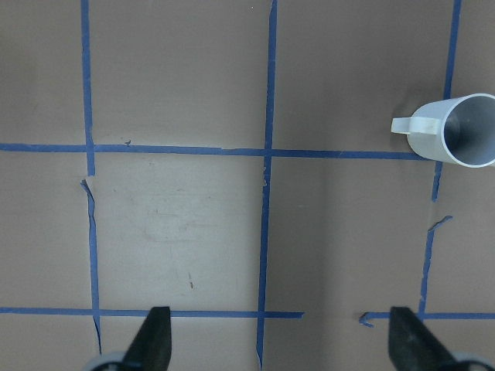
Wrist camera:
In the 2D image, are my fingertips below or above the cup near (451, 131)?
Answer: The fingertips appear below the cup near (451, 131) in the 2D image.
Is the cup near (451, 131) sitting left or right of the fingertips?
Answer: I'm going with right.
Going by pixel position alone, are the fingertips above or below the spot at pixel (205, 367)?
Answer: The fingertips appear above the spot at pixel (205, 367) in the photo.
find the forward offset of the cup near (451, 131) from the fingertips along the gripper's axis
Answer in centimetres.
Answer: Approximately 34.5 centimetres.
